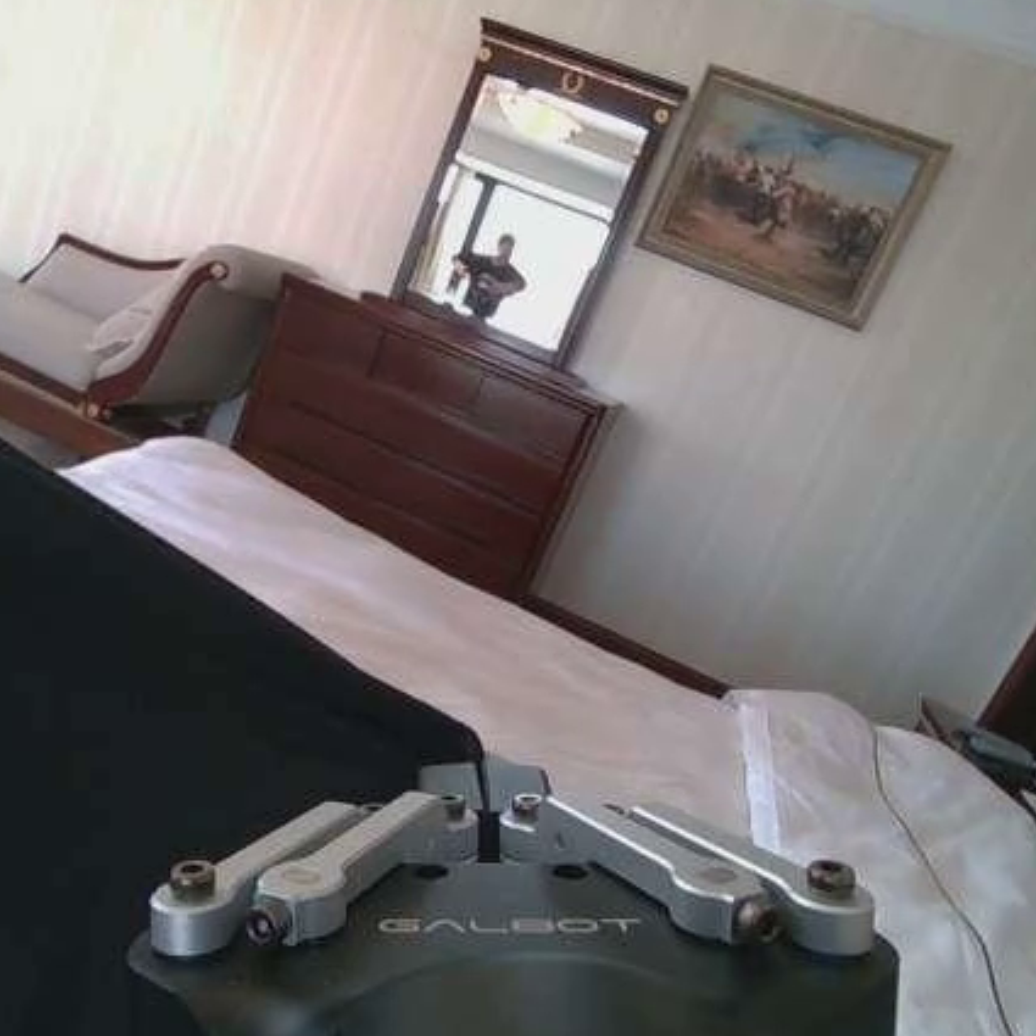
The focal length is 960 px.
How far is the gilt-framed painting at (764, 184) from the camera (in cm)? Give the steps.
Real span ≈ 79.7 cm
Opposite edges: (677, 151), (905, 237)
Apparent span = √((905 - 677)² + (237 - 151)²) = 244 px
Depth = focal length × real span / apparent span = 960 × 79.7 / 244 = 313.6 cm
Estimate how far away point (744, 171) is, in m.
3.182
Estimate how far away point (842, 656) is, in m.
3.395
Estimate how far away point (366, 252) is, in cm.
360.7
